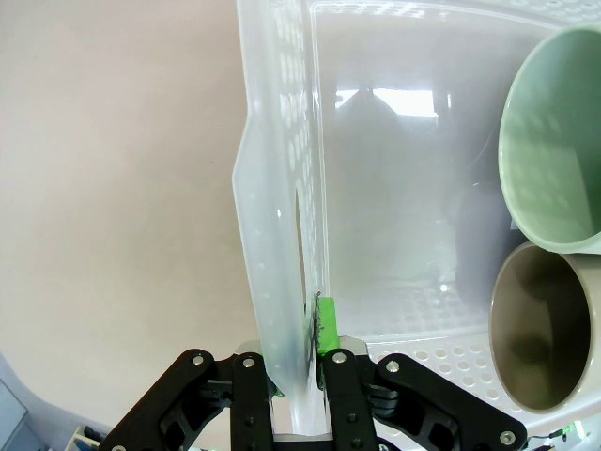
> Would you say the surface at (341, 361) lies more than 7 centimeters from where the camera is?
Yes.
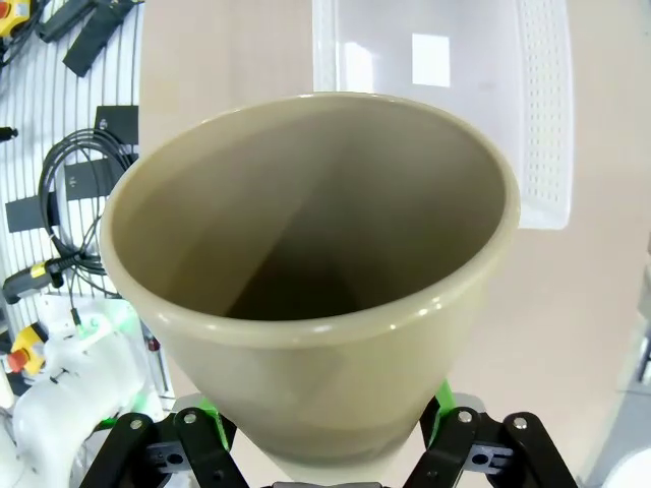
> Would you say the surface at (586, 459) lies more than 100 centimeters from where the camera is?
No.
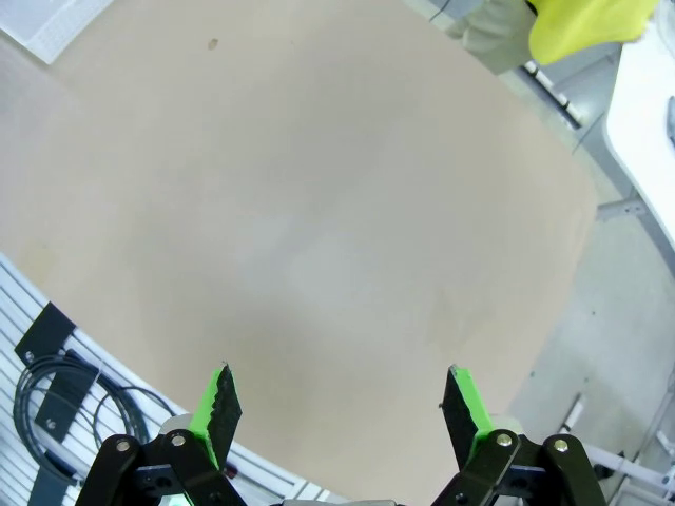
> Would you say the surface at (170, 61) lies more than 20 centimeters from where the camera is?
Yes.
